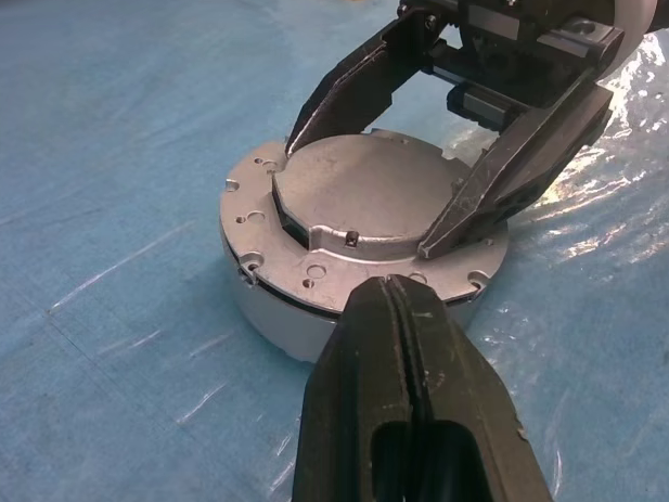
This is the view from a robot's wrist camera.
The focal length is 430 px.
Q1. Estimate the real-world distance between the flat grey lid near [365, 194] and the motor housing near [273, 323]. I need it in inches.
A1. Roughly 1.9 inches.

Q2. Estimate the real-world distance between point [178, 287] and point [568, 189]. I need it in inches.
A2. Roughly 7.4 inches.

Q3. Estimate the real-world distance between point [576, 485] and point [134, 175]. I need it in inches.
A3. Roughly 8.5 inches.

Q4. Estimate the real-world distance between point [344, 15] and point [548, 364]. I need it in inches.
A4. Roughly 13.4 inches.

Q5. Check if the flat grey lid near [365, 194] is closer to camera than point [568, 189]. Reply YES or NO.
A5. YES.

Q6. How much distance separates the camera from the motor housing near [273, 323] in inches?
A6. Roughly 5.1 inches.

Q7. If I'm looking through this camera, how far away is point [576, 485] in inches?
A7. Roughly 4.7 inches.

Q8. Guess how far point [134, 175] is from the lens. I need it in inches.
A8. Roughly 8.3 inches.

